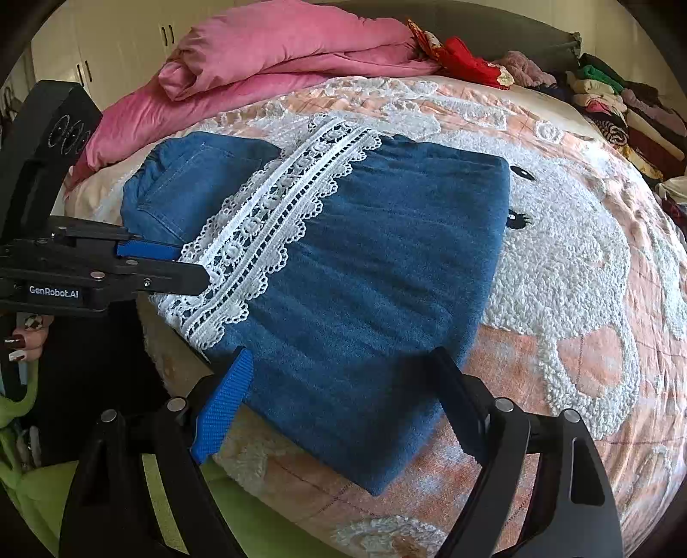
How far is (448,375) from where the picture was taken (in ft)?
0.292

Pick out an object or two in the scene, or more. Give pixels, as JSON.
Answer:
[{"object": "pink quilt", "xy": [275, 56]}]

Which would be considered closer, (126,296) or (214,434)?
(214,434)

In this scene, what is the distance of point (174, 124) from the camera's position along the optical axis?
466 mm

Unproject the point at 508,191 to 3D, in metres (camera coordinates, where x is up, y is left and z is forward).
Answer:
(0.065, -0.121, 0.155)

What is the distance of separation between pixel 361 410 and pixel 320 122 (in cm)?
20.8

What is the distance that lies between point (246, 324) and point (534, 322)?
157mm

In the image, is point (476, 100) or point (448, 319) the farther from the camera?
point (476, 100)

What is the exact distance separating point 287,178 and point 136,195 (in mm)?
171

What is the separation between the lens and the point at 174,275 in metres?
0.116

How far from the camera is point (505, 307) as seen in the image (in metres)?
0.125

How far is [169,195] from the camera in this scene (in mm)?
188

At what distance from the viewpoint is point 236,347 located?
0.362 feet

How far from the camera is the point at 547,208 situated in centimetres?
16.8

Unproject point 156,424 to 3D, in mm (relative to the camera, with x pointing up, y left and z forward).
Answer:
(-43, 56, 56)

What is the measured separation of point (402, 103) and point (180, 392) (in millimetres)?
455

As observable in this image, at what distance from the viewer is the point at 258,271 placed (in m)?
0.144

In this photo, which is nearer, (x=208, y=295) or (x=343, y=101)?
(x=208, y=295)
